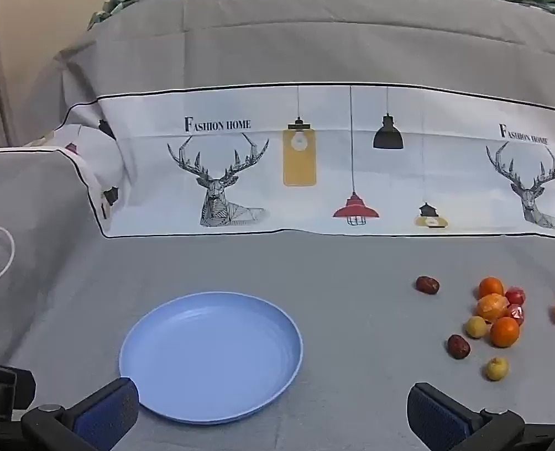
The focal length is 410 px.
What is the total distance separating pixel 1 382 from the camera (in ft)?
0.39

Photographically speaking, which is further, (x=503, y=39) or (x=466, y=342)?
(x=503, y=39)

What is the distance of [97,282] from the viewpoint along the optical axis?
57.0 centimetres

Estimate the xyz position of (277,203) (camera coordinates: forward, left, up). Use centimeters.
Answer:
(74.4, 0.0, 3.9)

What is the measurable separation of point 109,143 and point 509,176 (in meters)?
0.77

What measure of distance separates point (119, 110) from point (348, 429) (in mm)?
687

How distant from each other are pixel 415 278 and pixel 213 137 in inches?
17.69

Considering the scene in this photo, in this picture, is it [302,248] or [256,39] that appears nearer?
[302,248]

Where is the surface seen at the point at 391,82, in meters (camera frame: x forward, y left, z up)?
(0.726, -0.211, 0.274)

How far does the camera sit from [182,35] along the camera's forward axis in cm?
74.3

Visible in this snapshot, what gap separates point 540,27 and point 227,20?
0.64 metres

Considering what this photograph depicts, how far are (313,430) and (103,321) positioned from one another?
30.7 cm

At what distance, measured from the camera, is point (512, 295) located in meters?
0.49

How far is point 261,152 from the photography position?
768 mm

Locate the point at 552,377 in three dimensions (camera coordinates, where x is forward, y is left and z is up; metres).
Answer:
(0.374, -0.318, -0.161)

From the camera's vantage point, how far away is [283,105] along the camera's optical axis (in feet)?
2.48

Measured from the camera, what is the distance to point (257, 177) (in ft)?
2.51

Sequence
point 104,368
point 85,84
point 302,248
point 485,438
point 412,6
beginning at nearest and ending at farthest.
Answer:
point 485,438 → point 104,368 → point 302,248 → point 412,6 → point 85,84

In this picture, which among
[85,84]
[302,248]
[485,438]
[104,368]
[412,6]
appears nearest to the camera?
[485,438]

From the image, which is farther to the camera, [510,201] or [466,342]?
[510,201]

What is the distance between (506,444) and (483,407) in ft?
1.17

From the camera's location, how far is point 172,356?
0.43 metres

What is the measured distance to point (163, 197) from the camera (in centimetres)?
76.0
